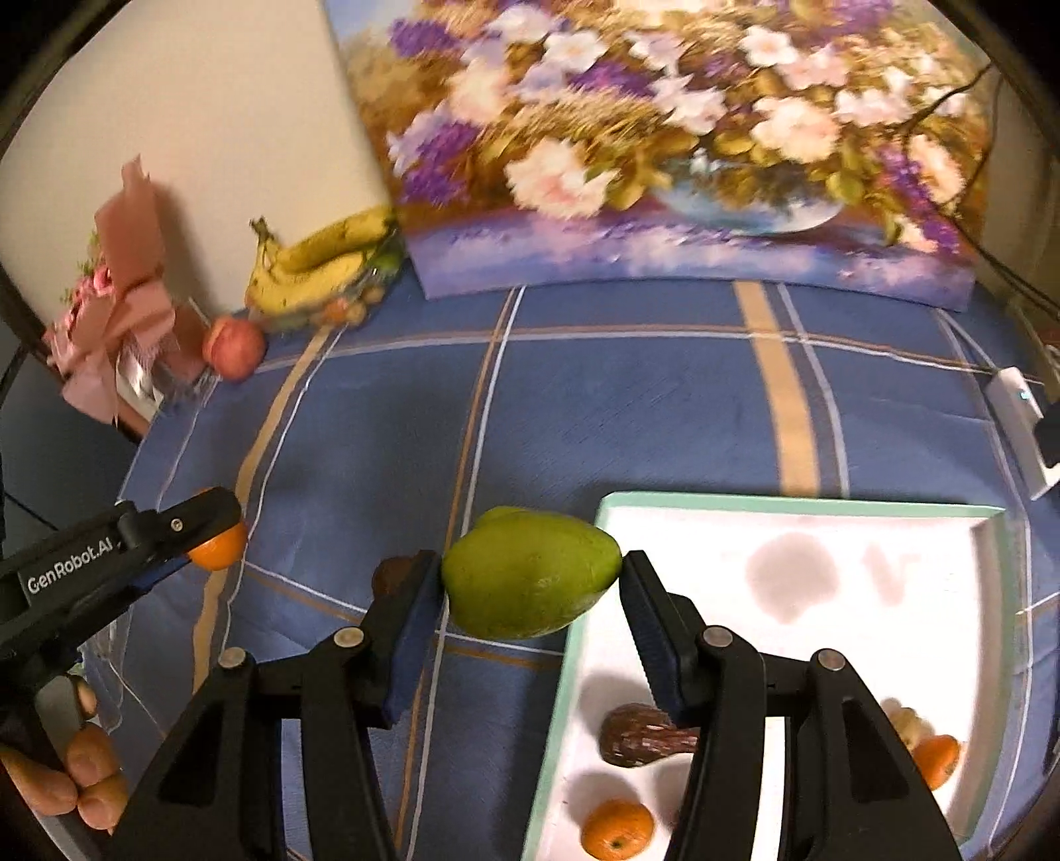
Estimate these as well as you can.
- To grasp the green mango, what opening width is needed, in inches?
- Around 1.8 in
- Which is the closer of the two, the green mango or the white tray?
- The green mango
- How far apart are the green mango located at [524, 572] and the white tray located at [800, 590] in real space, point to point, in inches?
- Around 6.8 in
